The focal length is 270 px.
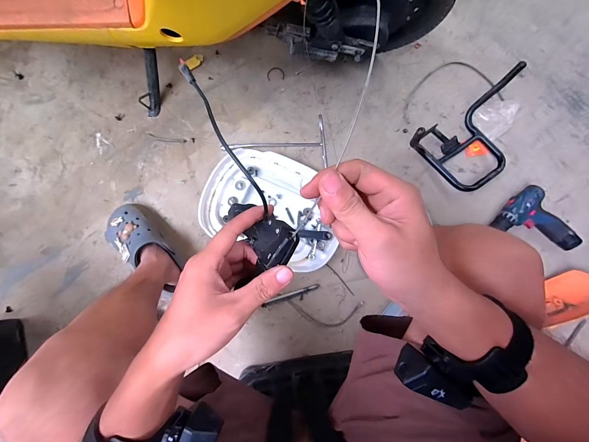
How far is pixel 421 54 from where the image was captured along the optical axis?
820 mm

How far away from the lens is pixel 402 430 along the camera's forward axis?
296 mm

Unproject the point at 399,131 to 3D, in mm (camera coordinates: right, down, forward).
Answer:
(299, -254, 774)

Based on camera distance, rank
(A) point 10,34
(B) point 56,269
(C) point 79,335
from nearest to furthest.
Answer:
(C) point 79,335 < (A) point 10,34 < (B) point 56,269

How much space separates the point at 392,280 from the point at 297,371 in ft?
1.60

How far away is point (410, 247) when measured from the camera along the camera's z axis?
6.98 inches

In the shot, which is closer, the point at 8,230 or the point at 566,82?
the point at 8,230

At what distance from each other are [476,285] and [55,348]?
17.09 inches

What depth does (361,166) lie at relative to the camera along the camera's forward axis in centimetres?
19.4

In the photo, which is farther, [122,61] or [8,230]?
[122,61]

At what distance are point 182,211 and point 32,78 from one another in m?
0.56

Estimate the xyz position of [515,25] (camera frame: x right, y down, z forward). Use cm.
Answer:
(69.7, -61.6, 85.8)

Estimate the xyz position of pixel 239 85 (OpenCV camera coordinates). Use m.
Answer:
(-0.157, -0.388, 0.781)

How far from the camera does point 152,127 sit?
0.75 meters

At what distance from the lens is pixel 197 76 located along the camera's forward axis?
0.77m

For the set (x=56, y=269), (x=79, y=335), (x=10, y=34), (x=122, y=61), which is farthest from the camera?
(x=122, y=61)

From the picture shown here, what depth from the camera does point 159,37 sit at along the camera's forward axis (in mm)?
558

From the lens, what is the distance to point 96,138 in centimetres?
73.2

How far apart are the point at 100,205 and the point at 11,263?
0.787 feet

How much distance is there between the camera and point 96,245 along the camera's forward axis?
27.06 inches

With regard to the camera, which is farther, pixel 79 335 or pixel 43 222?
pixel 43 222

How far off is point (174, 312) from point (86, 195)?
2.204ft

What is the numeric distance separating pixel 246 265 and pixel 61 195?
0.69m
